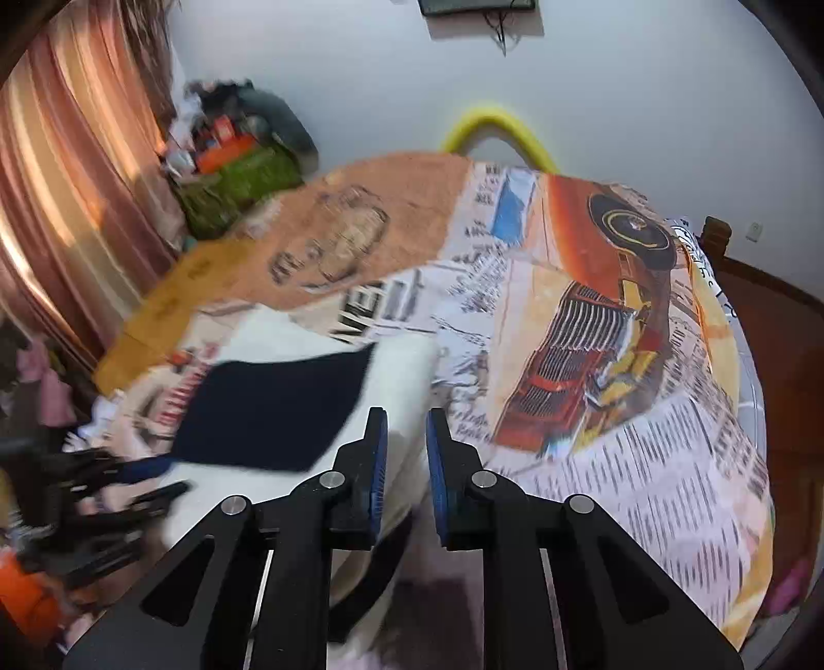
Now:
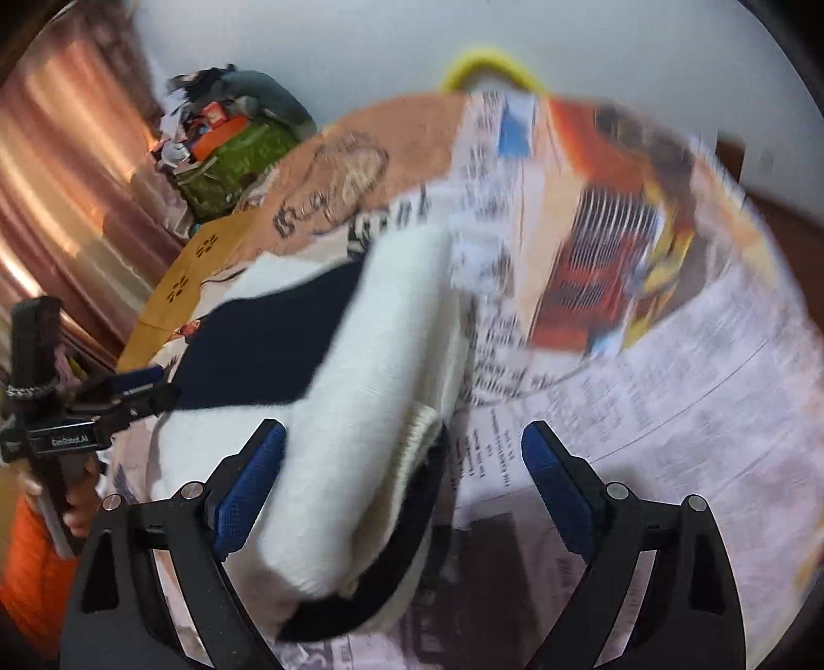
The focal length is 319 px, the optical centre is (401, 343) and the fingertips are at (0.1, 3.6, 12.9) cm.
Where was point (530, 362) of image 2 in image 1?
[492, 455]
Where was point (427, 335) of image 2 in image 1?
[409, 440]
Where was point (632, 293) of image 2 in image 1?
[588, 403]
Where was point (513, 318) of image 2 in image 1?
[482, 417]
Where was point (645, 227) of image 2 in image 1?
[614, 338]
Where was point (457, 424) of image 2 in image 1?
[424, 506]
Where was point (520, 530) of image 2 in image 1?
[470, 590]
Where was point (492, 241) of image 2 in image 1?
[474, 338]
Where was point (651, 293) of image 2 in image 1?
[606, 404]
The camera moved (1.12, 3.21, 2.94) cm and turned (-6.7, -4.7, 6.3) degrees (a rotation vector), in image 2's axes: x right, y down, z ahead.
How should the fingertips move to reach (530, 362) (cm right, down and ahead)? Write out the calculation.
Same point in image 1: (492, 455)
Lens distortion: too large to triangulate
Depth by eye ≈ 15.8 cm
Right of the camera ≈ 6.8 cm
Down from the camera ≈ 1.0 cm
From the fingertips = (right, down, depth) - fingertips = (6.8, 1.0, 15.8) - (0.1, 3.6, 12.9) = (6.7, -2.6, 2.9) cm
Between the fingers? no
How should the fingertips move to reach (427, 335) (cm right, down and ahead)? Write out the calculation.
Same point in image 1: (409, 440)
Lens distortion: small
Corrected for the turn = (409, 440) rotated by (6.7, 4.7, -6.3) degrees = (443, 398)
Disparity in y = 398 - 335 = 63 px
Pixels from centre = 398 - 343 = 55 px
Depth = (focal length × move down - pixels from centre × move ahead) / disparity = (319 × 3.21 - 55 × 2.94) / 63 = (1023.99 - 161.7) / 63 = 862.29 / 63 = 13.7 cm
Right of the camera = (x - centre x) × depth / focal length = (427 - 401) × 13.7 / 319 = 1.1 cm
Down from the camera = (y - centre y) × depth / focal length = (335 - 343) × 13.7 / 319 = -0.3 cm
From the fingertips = (right, down, depth) - fingertips = (1.1, -0.3, 13.7) - (0.1, 3.6, 12.9) = (1.0, -3.9, 0.8) cm
Between the fingers? no
